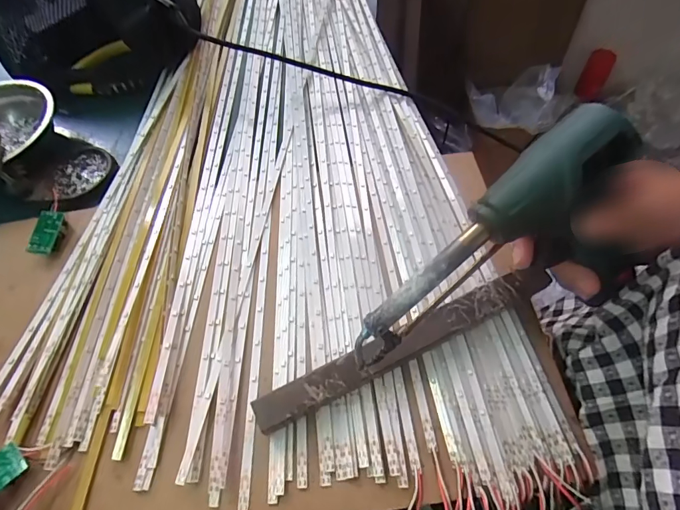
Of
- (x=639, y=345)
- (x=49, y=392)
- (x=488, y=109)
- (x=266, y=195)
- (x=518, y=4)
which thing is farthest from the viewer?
(x=518, y=4)

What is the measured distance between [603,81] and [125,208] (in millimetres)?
1080

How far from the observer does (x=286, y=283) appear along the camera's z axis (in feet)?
1.033

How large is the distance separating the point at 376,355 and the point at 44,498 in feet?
0.720

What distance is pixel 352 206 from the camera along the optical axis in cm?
34.8

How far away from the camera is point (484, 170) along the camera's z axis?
106.0 cm

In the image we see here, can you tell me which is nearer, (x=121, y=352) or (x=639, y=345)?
(x=639, y=345)

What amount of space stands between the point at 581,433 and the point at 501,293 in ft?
0.318

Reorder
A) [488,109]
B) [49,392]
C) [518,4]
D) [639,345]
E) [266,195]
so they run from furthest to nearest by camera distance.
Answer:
[518,4]
[488,109]
[266,195]
[49,392]
[639,345]

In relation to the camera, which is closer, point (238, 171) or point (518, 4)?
point (238, 171)

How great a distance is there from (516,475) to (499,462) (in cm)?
1.1

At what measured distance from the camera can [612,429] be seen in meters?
0.257

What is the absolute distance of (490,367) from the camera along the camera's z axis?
275 millimetres

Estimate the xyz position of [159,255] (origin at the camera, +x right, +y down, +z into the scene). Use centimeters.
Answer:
(-14.5, 0.1, 32.9)

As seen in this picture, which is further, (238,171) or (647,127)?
(647,127)

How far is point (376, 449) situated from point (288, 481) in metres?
0.056

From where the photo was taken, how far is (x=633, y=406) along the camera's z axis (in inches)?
9.81

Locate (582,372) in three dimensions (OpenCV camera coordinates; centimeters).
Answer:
(15.8, 7.7, 26.8)

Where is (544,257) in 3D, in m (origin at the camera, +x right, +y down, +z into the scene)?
(0.128, 0.001, 0.257)

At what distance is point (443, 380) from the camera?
0.895 feet

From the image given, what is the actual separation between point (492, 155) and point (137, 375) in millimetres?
983

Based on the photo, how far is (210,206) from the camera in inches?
14.21

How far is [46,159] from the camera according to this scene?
397mm
